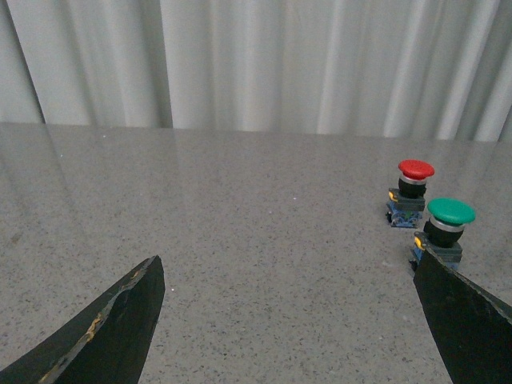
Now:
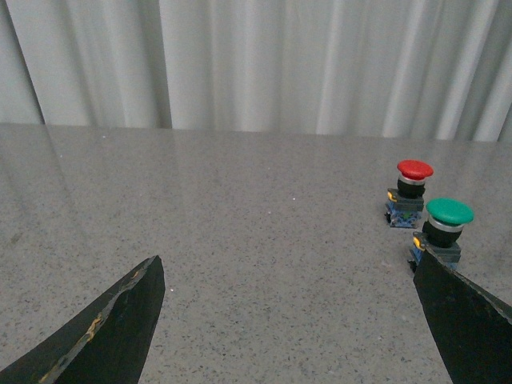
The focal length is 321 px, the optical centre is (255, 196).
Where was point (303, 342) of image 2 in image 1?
[304, 341]
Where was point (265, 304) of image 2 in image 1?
[266, 304]
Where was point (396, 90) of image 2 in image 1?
[397, 89]
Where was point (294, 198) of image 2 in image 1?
[294, 197]
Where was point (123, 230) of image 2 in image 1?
[124, 230]
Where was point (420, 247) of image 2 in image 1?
[421, 247]
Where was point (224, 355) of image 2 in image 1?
[225, 355]
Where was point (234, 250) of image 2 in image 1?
[235, 250]
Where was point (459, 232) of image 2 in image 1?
[460, 232]
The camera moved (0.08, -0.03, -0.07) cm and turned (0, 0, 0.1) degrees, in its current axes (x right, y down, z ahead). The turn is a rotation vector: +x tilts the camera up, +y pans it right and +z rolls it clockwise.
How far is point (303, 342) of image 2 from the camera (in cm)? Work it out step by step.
Match in image 1: (304, 341)
Lens distortion: small
Corrected for the turn = (304, 341) rotated by (0, 0, -0.1) degrees = (304, 341)
Disparity in x = 304 − 303 = 1 px, too small to triangulate
Estimated depth ≈ 24.7 cm
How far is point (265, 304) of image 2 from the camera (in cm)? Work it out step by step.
Match in image 1: (266, 304)
Lens distortion: small
Corrected for the turn = (266, 304) rotated by (0, 0, -0.1) degrees = (266, 304)
Disparity in x = 266 − 265 = 1 px, too small to triangulate
Estimated depth ≈ 28.0 cm
